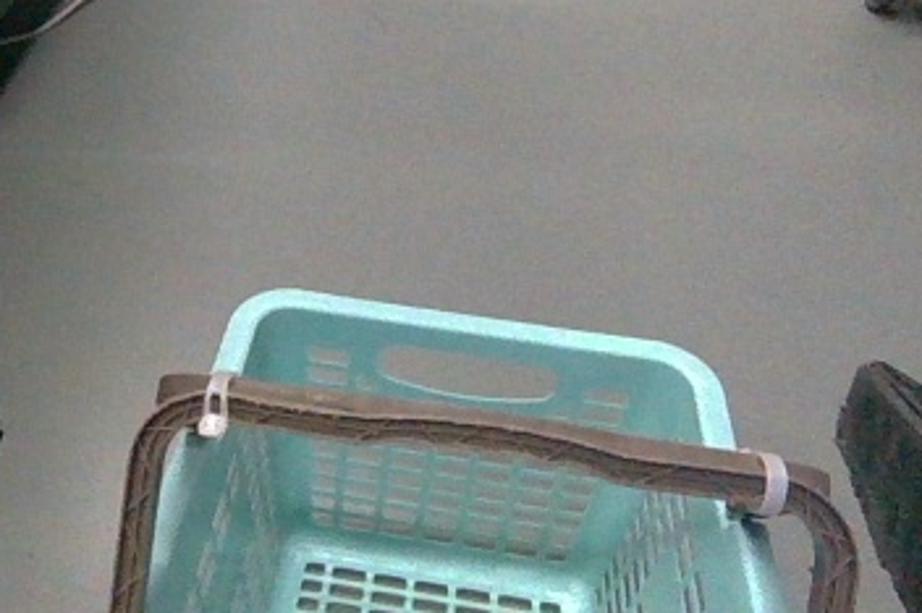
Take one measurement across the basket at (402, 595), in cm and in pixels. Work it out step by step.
Physical span ~ 28.0 cm
Edges: (121, 551), (852, 551)
Apparent span = 852 - 121 = 731 px
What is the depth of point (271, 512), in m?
0.67
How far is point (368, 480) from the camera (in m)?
0.68
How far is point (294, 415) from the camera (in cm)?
41.0
